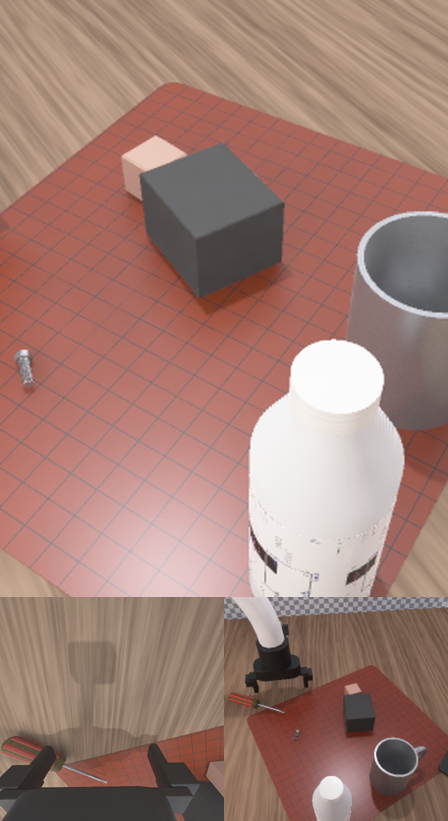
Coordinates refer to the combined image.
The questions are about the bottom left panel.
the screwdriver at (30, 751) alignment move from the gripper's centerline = 9.2 centimeters left, 0.8 centimeters down
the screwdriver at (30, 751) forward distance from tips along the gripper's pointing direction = 0.7 centimeters
